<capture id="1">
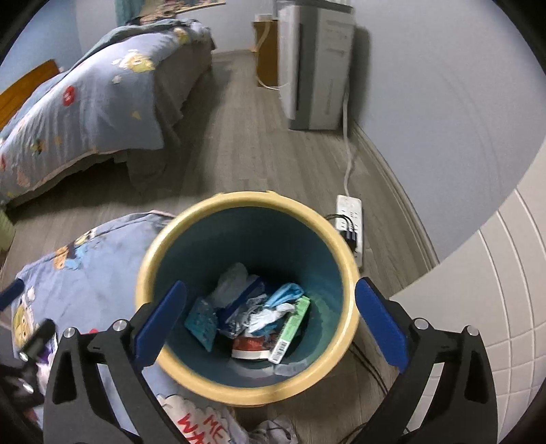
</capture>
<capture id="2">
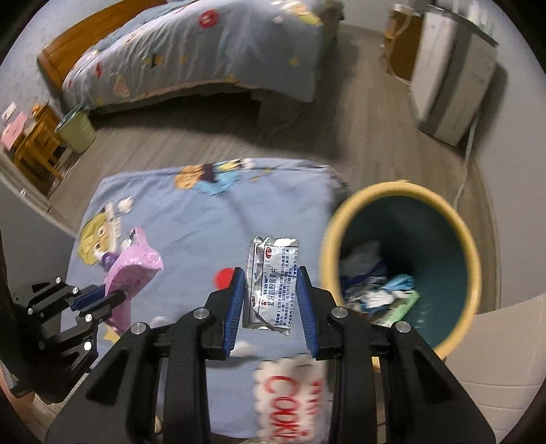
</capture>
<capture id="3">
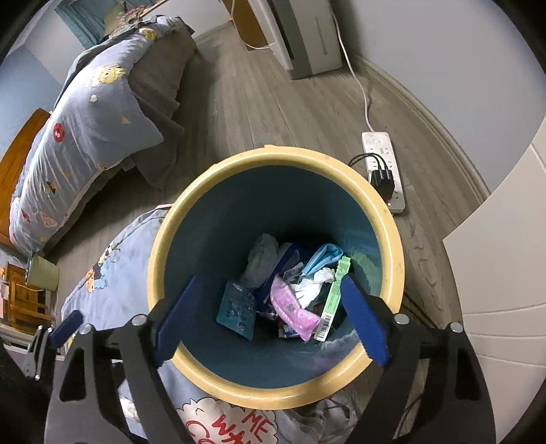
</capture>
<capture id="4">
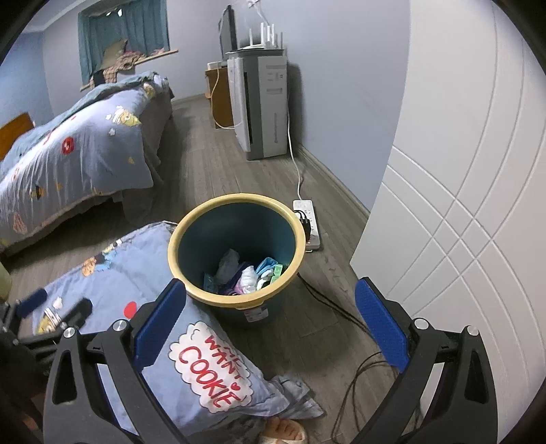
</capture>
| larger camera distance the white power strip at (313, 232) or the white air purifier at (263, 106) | white air purifier |
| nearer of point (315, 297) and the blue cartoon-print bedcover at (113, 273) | blue cartoon-print bedcover at (113, 273) |
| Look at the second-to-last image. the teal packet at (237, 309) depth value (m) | 0.310 |
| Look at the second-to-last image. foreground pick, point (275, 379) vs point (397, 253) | point (397, 253) |
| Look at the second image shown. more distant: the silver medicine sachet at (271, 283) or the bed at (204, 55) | bed |
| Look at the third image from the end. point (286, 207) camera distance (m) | 0.298 |
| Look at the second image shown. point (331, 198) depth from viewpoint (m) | 0.316 |
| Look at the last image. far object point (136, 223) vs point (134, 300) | point (136, 223) |
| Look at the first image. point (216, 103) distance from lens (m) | 1.074 |
